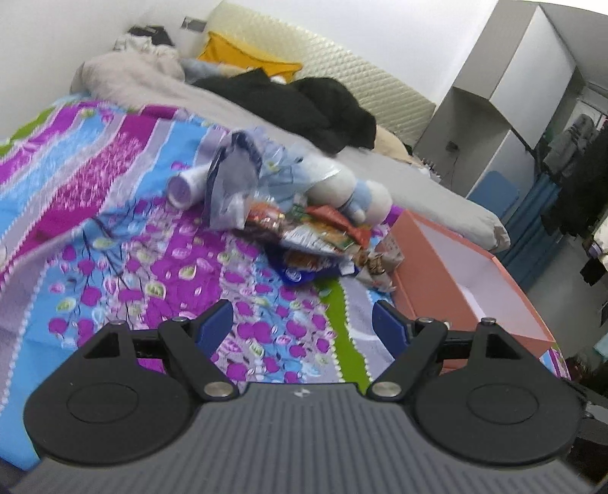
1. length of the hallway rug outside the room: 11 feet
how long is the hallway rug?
11 feet
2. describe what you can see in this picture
a gripper faces a bed with a colorful patterned cover, a pile of snack packets and plastic bags, a plush toy, an open pink box, and dark clothes near a quilted headboard.
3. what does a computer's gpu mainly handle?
graphics and parallel computations
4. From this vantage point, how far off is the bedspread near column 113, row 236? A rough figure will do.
It's about 0.3 m away.
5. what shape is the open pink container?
a rectangular box
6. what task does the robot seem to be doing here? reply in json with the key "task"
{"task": "tidying up the items piled on the bed, maybe into the box"}
